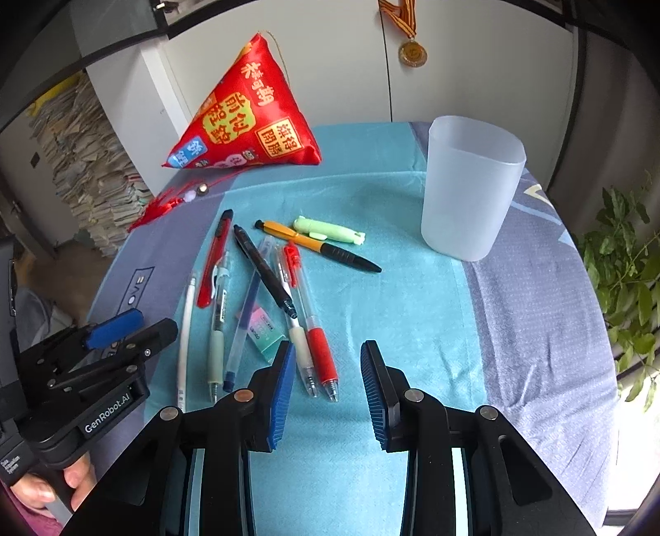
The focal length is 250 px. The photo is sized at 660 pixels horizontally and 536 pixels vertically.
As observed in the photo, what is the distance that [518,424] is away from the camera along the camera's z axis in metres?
0.106

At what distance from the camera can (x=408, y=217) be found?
8.61 inches

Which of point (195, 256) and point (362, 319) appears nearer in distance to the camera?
point (362, 319)

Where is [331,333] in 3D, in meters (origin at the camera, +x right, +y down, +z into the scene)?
(0.003, 0.035, 0.170)

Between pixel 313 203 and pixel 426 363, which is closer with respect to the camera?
pixel 426 363

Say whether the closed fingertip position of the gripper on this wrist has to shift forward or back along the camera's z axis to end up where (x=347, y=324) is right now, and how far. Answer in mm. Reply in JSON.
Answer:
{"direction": "forward", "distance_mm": 43}

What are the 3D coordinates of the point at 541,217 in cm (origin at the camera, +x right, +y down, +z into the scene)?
(22.8, -6.9, 19.3)

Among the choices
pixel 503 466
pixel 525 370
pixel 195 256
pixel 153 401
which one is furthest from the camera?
pixel 195 256

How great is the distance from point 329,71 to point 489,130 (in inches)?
18.48

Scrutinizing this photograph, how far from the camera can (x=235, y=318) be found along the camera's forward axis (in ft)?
0.621

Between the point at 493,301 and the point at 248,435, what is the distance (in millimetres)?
178

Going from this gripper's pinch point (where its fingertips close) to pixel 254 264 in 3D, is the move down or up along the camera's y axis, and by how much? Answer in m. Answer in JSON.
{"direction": "up", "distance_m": 0.050}

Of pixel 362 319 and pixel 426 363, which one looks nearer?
pixel 426 363

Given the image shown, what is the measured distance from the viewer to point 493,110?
419 millimetres

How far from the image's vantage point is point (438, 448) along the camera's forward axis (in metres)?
0.050

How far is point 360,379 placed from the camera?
0.148m

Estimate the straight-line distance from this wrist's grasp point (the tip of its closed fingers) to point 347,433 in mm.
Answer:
53

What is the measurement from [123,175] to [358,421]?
112.3 centimetres

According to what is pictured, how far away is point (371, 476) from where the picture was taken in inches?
4.41

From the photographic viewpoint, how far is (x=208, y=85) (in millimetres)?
440

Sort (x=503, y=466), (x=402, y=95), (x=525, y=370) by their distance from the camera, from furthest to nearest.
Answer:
(x=402, y=95), (x=525, y=370), (x=503, y=466)

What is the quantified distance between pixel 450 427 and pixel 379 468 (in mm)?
81

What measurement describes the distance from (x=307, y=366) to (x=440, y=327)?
0.092m

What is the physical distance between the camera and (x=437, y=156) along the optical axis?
13.4 centimetres

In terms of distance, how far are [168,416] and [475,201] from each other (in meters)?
0.188

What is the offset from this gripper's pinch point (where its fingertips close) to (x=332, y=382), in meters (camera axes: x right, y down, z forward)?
(0.002, 0.025, 0.017)

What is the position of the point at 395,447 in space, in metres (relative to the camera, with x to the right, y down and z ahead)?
(0.020, 0.050, 0.063)
